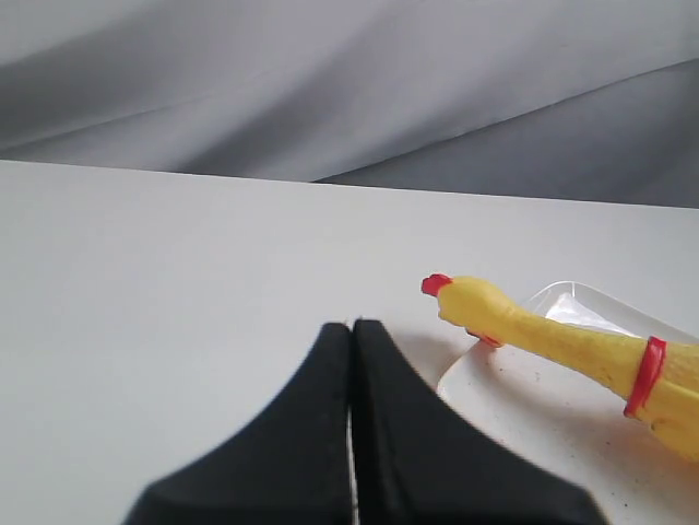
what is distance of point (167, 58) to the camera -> 0.779 m
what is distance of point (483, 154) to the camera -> 0.902 m
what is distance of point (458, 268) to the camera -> 0.529 m
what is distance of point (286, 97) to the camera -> 0.817 m
